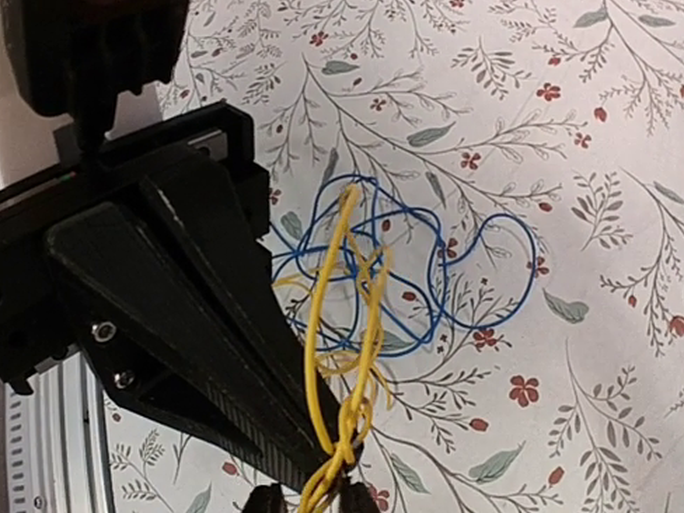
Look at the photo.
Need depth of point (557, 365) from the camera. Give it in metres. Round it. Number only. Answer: 0.23
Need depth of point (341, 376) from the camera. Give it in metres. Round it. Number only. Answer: 0.27
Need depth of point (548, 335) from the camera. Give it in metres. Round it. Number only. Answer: 0.24
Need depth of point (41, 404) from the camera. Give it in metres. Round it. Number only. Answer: 0.33
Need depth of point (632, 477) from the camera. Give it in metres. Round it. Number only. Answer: 0.19
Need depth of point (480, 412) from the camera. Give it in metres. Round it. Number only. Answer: 0.23
